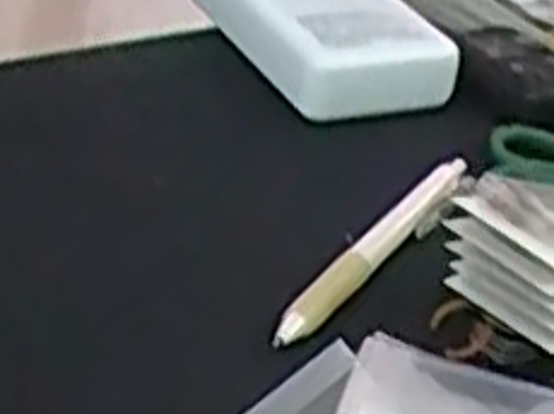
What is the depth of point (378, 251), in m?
0.453
